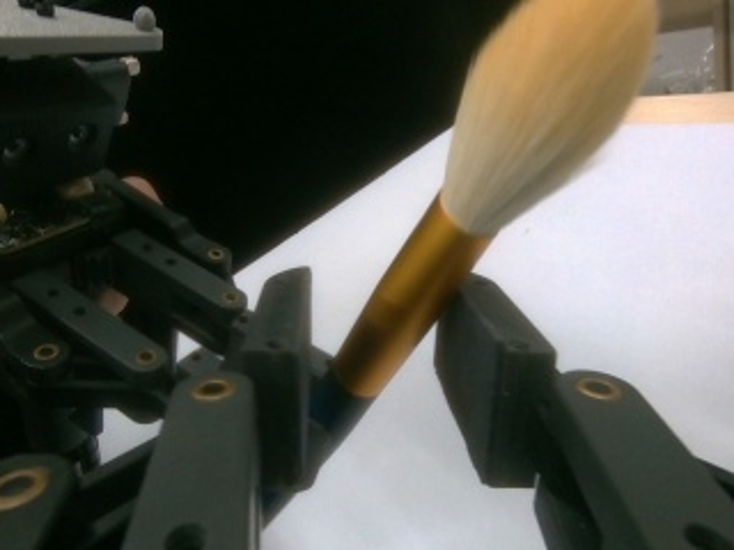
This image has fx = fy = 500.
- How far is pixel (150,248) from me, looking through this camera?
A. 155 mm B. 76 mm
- A
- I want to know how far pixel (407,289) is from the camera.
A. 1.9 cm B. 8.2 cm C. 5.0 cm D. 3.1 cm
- B
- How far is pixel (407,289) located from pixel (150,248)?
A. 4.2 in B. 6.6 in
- A
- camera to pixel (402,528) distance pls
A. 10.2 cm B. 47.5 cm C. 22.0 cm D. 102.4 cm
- C
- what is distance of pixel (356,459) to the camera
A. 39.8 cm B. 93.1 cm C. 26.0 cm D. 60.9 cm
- C
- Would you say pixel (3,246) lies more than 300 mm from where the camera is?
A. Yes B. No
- B
